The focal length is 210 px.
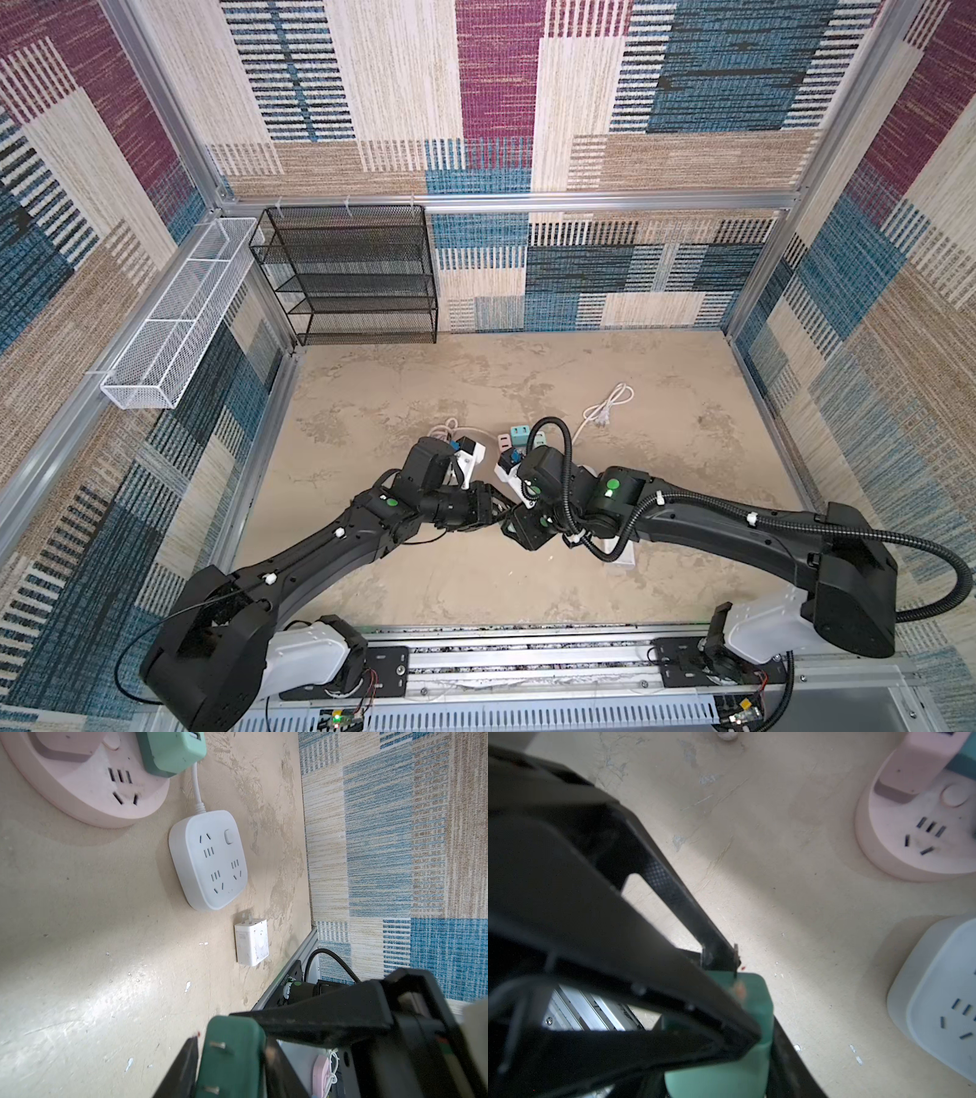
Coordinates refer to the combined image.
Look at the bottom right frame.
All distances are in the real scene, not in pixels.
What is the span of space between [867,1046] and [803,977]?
0.07 meters

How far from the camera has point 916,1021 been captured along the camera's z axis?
6.04 inches

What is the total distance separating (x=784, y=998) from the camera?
0.20m

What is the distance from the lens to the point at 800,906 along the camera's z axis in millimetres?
199

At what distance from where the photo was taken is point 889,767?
0.456 ft

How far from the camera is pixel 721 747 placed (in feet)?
0.72

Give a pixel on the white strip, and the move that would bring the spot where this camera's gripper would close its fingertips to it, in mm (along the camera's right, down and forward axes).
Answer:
(958, 1001), offset (157, 3, 55)

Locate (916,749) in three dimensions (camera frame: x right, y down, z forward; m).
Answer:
(0.100, -0.084, 0.120)

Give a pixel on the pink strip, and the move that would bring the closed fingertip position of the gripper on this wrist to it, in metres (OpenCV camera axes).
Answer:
[920, 836], offset (0.141, -0.101, 0.062)

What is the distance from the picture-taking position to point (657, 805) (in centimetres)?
23.3

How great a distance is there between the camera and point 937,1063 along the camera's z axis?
0.576ft

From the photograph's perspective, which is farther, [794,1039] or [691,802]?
[691,802]

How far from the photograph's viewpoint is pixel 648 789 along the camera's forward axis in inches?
9.29

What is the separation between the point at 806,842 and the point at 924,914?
10.8 cm

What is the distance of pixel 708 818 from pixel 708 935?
0.557 ft

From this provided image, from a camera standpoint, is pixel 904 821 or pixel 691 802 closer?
pixel 904 821

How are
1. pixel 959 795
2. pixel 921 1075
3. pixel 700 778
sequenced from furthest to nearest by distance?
pixel 700 778 > pixel 921 1075 > pixel 959 795

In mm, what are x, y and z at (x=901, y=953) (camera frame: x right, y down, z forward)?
(138, 29, 182)

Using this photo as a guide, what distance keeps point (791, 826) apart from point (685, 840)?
111mm
